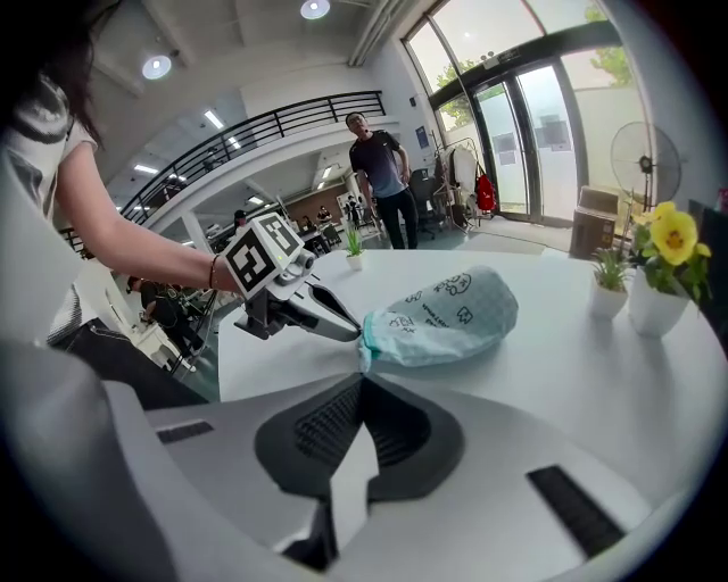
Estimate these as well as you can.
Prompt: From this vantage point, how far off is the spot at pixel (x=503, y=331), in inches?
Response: ~6.0 in

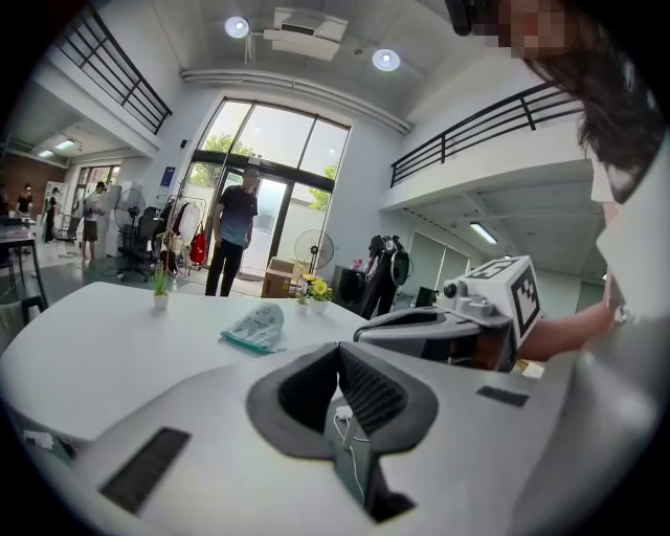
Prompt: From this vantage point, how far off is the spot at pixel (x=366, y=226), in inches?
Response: ~137.1 in

